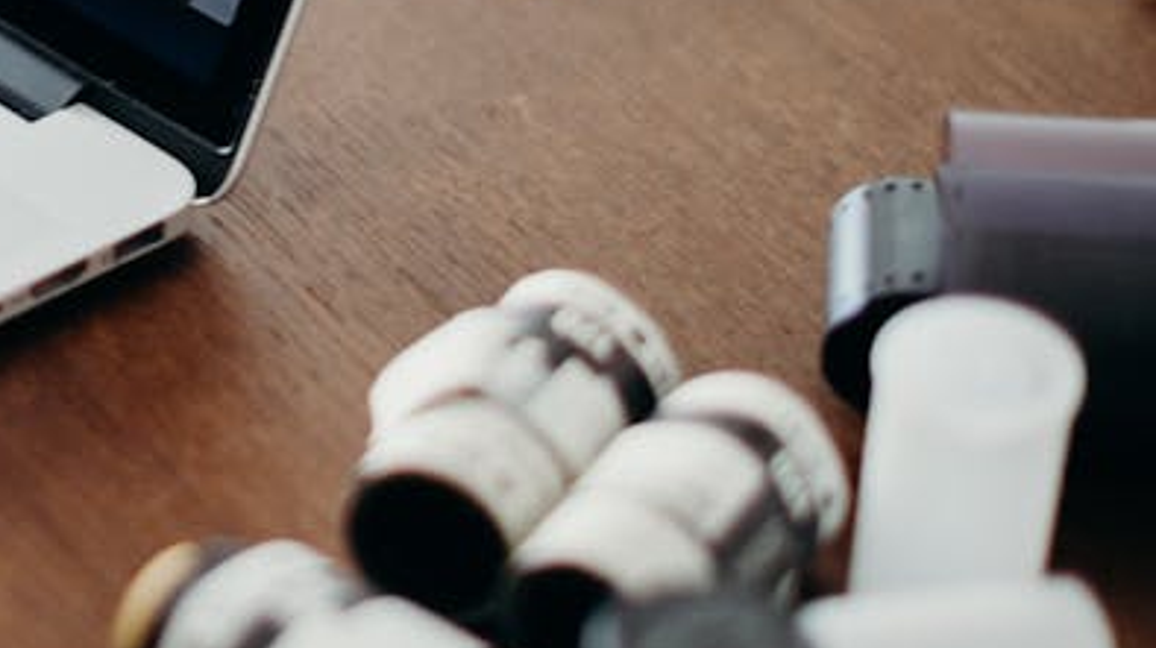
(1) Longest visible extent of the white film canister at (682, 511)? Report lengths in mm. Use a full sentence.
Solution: The length of the white film canister at (682, 511) is about 53 millimetres.
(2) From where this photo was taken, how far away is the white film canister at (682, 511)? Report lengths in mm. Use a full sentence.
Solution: Relative to the camera, the white film canister at (682, 511) sits at a depth of 698 millimetres.
